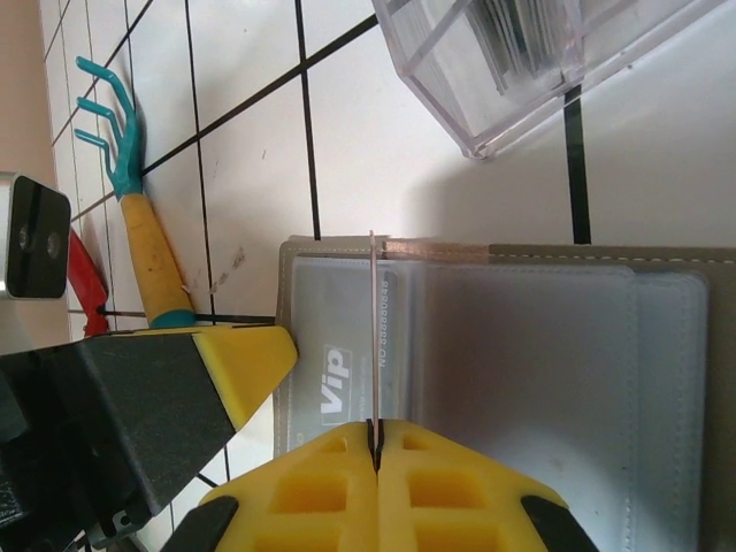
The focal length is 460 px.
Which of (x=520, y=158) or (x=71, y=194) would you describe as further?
(x=71, y=194)

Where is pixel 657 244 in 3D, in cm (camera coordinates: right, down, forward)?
(6.0, -0.8, 9.3)

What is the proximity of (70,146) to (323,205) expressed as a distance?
43.4cm

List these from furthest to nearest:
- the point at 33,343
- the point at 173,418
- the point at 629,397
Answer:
the point at 33,343, the point at 173,418, the point at 629,397

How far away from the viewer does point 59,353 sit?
142mm

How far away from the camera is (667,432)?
0.09 meters

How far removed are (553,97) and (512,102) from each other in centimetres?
1.1

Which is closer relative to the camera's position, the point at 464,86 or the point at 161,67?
the point at 464,86

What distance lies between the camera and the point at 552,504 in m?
0.06

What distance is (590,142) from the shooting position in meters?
0.10

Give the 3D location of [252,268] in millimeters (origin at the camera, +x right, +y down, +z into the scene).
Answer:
(-55, -6, 215)

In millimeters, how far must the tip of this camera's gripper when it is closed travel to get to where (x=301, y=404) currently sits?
87

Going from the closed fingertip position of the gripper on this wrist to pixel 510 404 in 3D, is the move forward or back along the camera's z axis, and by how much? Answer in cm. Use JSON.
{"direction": "forward", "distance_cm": 2.3}

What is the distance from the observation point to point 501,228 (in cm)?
11.9

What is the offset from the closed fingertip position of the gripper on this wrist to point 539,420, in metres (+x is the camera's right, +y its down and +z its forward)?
(0.040, -0.001, 0.017)

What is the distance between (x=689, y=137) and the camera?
8.8 centimetres

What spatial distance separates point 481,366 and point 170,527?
12.36 inches

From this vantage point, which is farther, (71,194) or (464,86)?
(71,194)

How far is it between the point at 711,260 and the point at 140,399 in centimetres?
15.4

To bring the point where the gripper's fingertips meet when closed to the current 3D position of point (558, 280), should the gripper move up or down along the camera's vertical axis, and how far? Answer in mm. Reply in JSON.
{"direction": "up", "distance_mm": 35}

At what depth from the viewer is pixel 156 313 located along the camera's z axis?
252 mm

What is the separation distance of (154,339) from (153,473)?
0.04 m

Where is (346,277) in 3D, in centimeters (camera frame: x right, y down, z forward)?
(-0.7, -0.1, 15.6)

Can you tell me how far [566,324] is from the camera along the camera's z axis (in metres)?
0.10

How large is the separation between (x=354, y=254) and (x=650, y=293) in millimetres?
91

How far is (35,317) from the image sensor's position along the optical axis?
566 millimetres

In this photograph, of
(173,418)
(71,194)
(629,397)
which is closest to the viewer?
(629,397)
